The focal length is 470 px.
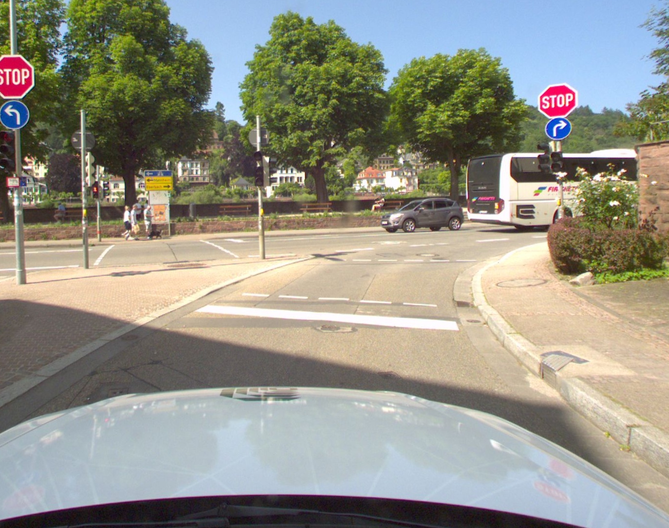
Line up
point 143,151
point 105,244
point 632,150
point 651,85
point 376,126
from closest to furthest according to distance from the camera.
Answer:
point 632,150 < point 651,85 < point 105,244 < point 143,151 < point 376,126

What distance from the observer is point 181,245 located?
1884 cm

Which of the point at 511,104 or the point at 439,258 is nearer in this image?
the point at 439,258

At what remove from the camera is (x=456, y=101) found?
3655 centimetres

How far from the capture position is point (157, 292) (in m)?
8.22

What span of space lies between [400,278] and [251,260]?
4.64m

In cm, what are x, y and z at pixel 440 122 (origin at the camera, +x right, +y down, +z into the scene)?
(744, -1022, 3519)

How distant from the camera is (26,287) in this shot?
28.6ft

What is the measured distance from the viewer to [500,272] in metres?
11.2

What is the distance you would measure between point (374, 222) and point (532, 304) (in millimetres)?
22582

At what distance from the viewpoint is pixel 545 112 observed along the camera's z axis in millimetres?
13727

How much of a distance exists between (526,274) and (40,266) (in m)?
12.5

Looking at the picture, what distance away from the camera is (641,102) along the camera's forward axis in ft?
43.6

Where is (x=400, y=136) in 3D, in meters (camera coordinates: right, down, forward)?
(4.77, -9.55, 36.16)

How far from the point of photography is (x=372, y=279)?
10.5 metres

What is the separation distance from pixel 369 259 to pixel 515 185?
11.0 m

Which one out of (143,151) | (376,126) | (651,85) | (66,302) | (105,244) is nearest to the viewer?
(66,302)

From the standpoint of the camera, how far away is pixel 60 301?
23.6 ft

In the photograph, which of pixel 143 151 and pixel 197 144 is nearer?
pixel 197 144

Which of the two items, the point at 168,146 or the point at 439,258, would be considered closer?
the point at 439,258

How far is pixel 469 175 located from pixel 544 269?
514 inches

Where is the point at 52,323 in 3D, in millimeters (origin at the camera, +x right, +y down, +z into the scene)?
(-3719, 802, 5826)

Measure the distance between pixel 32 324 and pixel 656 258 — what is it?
406 inches
